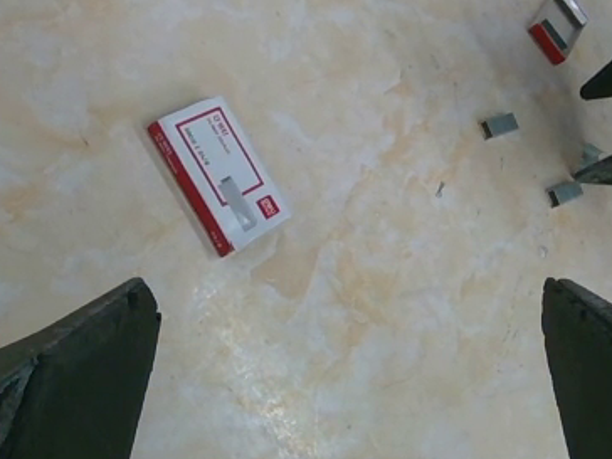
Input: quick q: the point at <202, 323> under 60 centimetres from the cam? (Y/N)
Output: Y
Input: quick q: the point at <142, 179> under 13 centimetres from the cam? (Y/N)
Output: N
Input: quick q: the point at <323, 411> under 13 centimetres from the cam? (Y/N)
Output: N
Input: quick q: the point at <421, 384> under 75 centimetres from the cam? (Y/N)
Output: Y
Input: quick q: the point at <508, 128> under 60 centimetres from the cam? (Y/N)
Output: Y
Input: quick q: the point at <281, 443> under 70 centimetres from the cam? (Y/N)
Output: Y
